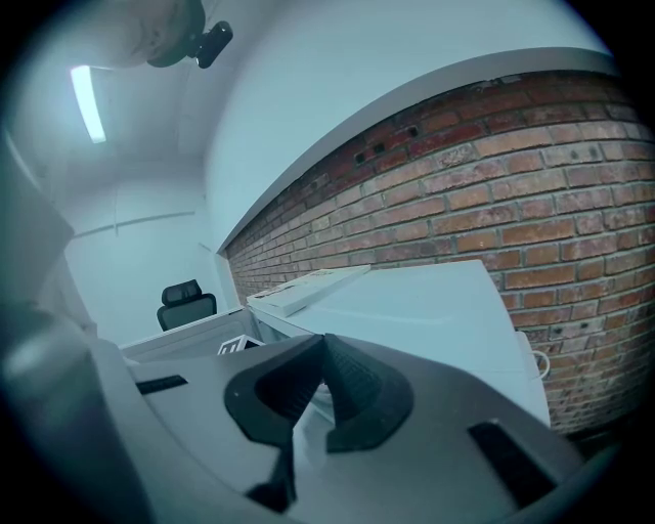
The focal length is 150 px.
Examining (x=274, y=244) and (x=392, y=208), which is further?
(x=274, y=244)

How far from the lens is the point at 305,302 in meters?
0.24

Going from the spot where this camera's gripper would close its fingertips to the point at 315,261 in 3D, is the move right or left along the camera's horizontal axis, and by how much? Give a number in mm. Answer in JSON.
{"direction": "left", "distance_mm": 52}

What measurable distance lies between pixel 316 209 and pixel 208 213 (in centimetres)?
237.2

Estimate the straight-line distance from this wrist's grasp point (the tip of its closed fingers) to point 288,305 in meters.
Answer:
0.12

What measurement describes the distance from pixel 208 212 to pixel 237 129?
5.713 ft

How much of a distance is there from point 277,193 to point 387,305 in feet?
2.61

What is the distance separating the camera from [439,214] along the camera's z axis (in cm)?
37.4

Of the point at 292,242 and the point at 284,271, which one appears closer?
the point at 292,242

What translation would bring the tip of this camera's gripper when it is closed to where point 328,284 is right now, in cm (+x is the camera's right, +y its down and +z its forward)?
(0.8, -0.4, 18.7)

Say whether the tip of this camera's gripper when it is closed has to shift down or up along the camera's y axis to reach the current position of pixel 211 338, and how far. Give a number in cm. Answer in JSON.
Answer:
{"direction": "down", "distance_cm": 12.0}

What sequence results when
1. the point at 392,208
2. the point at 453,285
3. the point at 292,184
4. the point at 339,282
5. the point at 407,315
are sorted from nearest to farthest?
the point at 407,315, the point at 453,285, the point at 339,282, the point at 392,208, the point at 292,184

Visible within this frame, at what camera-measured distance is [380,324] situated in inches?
5.56

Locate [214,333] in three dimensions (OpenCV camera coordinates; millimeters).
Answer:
(-247, 163, 275)

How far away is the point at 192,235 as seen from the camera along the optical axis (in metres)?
1.98

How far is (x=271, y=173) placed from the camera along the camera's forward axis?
2.050 feet

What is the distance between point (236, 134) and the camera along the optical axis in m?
0.86

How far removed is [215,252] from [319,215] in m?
2.21

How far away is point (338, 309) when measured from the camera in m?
0.20

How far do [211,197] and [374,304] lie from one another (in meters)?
2.36

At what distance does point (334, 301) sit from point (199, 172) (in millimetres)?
3280

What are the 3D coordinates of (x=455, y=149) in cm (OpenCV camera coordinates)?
(34.6, -29.3, 29.4)

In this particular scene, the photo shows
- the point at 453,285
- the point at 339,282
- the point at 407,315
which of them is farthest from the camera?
the point at 339,282

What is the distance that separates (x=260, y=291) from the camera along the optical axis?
141.1 centimetres

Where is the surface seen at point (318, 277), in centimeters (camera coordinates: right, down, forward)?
(-2.2, 4.9, 38.8)

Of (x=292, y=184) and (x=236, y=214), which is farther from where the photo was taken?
(x=236, y=214)

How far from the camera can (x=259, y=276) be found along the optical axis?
134.4 cm
